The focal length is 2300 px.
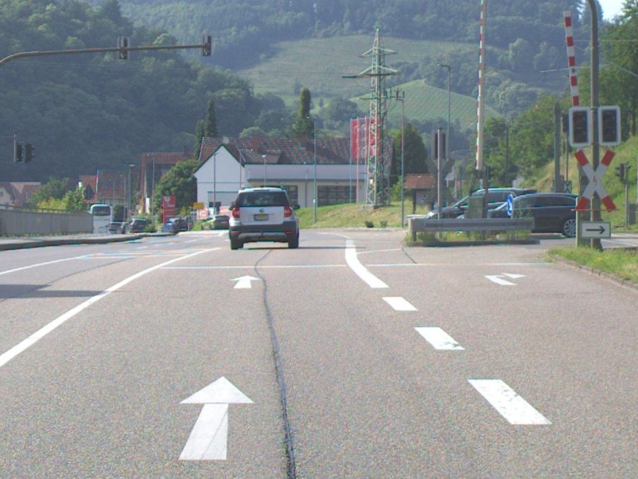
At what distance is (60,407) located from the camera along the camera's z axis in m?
14.6

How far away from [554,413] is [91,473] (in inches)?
149

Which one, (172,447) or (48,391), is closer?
(172,447)

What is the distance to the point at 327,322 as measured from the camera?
76.1 feet

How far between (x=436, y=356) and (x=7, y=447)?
6785 mm

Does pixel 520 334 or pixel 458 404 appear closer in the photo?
pixel 458 404

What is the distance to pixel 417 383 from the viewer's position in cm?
1646

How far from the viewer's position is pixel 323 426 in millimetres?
13696

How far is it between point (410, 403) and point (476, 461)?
296cm

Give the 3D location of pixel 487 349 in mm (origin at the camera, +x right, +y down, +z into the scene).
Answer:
(1412, 916, 19296)

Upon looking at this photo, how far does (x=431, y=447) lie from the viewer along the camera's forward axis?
12.7 metres

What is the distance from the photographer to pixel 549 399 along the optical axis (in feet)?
50.0

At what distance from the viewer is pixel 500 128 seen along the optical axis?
203 ft

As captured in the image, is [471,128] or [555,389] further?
[471,128]

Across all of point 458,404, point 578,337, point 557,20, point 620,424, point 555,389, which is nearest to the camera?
point 620,424

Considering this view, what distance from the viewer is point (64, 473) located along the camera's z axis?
1143 centimetres

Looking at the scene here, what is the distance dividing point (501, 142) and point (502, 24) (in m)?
3.16

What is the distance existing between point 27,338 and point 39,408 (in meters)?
6.25

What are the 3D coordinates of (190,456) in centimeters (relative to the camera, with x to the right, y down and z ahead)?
(-68, 114, 1216)

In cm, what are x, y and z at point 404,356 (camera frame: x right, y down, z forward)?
(70, 94, 1872)

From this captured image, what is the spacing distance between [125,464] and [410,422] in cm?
263

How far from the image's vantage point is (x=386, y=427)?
44.5 ft

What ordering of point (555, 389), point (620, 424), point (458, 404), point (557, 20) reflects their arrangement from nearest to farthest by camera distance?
point (620, 424)
point (458, 404)
point (555, 389)
point (557, 20)
